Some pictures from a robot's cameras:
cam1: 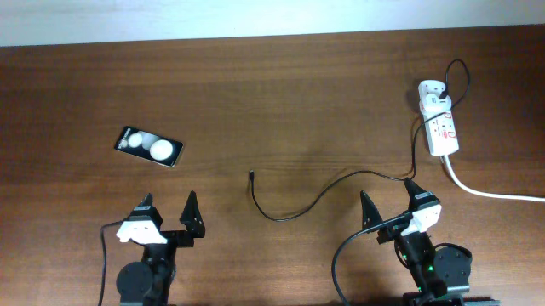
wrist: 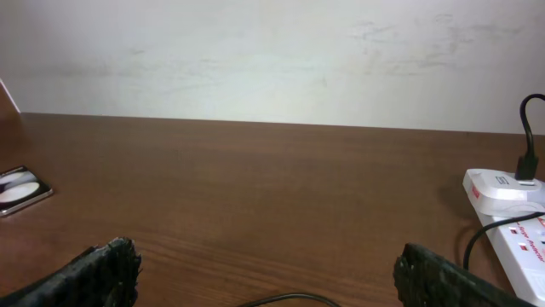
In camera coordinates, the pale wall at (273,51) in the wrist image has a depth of 58 centimeters.
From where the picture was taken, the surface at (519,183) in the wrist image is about 30 centimeters away.
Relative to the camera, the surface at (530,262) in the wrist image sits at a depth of 25 centimeters.
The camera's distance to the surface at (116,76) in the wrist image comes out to 72 centimeters.
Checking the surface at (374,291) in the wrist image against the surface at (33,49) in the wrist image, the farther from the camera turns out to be the surface at (33,49) in the wrist image.
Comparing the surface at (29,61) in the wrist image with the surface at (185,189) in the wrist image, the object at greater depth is the surface at (29,61) in the wrist image.
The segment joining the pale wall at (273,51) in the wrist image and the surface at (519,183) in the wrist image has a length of 46 centimeters.
